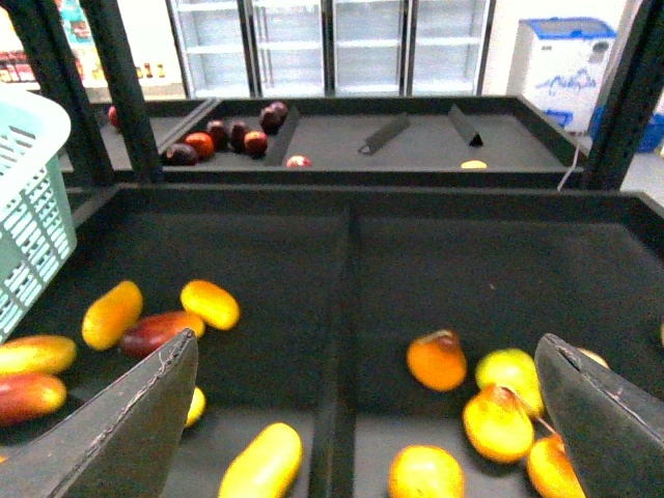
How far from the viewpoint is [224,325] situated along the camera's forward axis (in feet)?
2.16

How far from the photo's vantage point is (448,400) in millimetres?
548

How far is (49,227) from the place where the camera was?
0.41m

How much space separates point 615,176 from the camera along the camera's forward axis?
2.945 ft

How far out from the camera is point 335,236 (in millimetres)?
897

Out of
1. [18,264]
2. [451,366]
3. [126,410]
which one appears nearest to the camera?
[126,410]

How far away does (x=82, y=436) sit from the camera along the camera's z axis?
65 mm

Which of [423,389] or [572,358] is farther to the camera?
[423,389]

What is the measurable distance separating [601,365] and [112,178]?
1.14 metres

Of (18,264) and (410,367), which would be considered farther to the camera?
(410,367)

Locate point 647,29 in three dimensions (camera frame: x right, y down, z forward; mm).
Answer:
(575, -410, 748)

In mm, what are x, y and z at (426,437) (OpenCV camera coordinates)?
(116, 224, 503)

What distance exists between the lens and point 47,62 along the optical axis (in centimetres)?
81.1

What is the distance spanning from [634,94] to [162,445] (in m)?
1.02

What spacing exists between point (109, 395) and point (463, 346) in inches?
24.46

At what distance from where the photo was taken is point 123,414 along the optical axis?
7.0 cm

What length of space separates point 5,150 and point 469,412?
0.59 m

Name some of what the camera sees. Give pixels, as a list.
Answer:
- white chest freezer [556,56]
